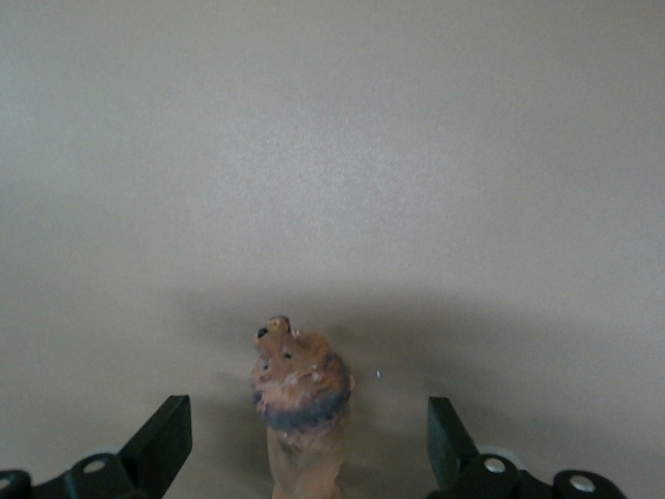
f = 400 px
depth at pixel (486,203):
191 mm
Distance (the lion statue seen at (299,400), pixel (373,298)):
75 mm
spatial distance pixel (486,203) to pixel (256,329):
128 mm
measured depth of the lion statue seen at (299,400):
133 mm
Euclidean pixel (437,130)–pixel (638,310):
126 mm
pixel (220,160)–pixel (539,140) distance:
154 mm
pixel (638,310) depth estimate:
187 mm
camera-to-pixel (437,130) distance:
192 mm
